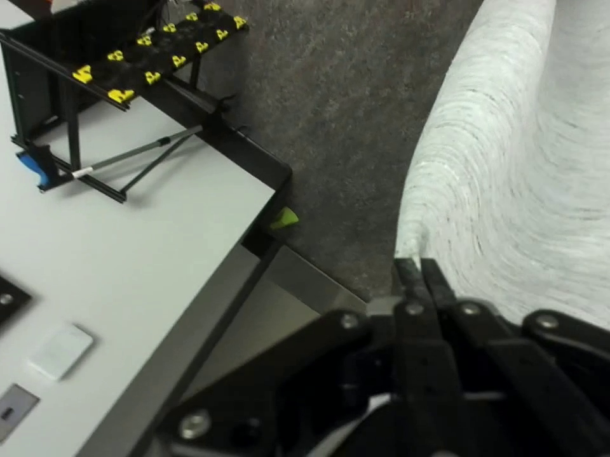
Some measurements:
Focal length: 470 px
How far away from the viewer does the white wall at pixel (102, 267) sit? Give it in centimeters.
134.3 centimeters
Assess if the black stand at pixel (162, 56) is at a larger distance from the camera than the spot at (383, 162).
no
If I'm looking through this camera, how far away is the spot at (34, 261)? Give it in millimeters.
1279 millimeters
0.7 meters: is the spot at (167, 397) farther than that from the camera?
yes
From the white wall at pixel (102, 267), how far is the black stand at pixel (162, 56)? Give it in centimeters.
62.0 centimeters
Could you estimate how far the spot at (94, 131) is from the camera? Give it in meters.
1.595 meters
